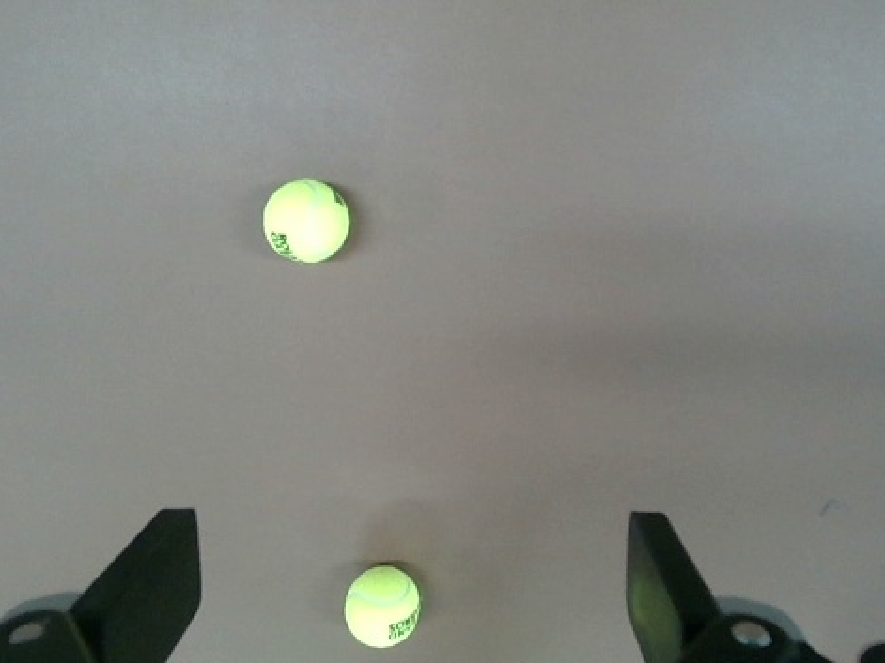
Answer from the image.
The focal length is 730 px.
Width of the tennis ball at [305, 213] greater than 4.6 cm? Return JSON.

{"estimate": true}

